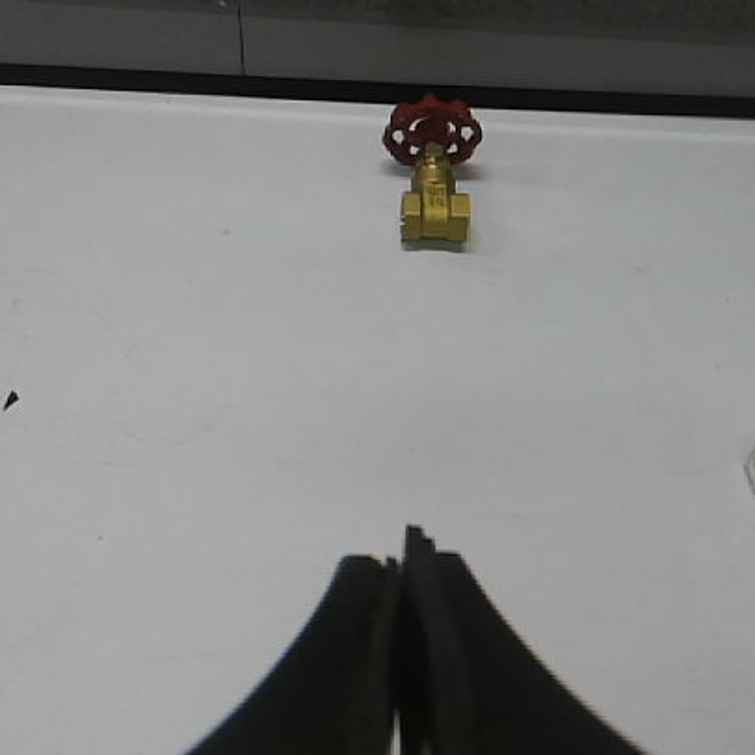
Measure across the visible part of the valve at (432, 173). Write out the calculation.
True size ≈ 7.4 cm
Endpoints: (432, 93), (432, 238)
Size in pixels = 238 − 93 = 145 px
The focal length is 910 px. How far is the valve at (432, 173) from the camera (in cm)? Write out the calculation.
Depth = focal length × true size ÷ size in pixels = 910 × 7.4 ÷ 145 = 46.4 cm
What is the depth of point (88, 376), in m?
0.408
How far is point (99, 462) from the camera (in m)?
0.381
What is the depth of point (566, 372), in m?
0.429
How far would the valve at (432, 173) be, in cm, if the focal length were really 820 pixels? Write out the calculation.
Depth = focal length × true size ÷ size in pixels = 820 × 7.4 ÷ 145 = 41.8 cm
